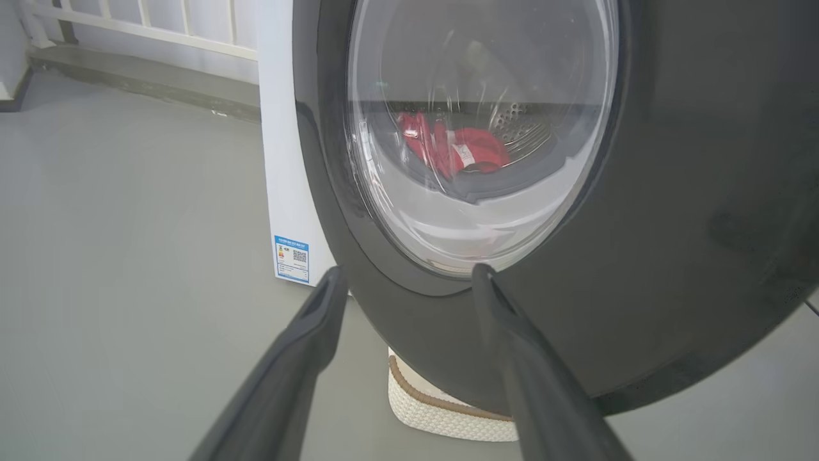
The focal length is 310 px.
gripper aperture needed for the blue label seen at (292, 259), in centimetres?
About 7.1 cm.
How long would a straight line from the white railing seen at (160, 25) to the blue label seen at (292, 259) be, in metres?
About 1.074 m.
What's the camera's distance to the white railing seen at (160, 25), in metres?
Roughly 1.012 m.
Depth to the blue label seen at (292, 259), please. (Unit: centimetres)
The blue label seen at (292, 259) sits about 60.7 cm away.
